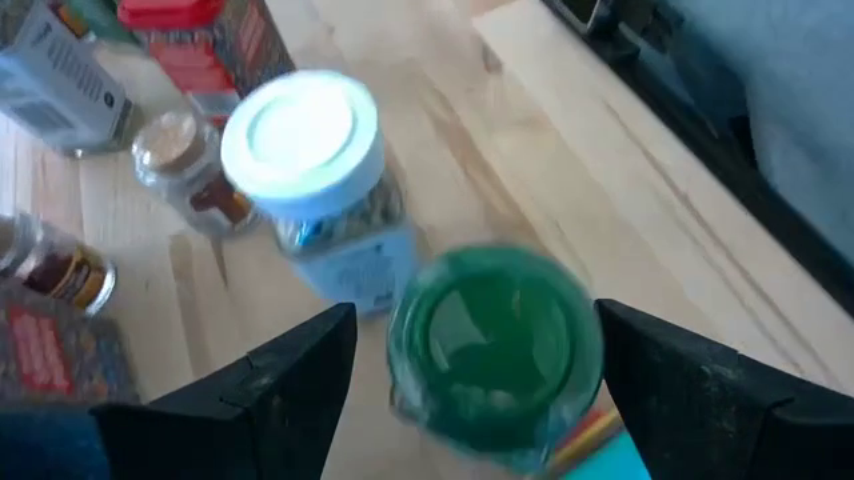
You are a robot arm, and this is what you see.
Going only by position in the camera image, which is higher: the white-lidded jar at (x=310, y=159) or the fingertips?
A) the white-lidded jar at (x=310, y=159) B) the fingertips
A) the white-lidded jar at (x=310, y=159)
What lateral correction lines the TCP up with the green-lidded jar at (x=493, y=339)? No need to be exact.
right 3 mm
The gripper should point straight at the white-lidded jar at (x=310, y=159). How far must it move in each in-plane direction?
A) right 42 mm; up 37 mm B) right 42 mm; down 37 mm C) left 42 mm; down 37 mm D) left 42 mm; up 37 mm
D) left 42 mm; up 37 mm
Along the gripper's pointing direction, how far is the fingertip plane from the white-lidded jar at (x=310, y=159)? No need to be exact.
20 mm
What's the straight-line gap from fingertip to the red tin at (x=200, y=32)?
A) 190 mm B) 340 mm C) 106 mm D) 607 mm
A) 190 mm
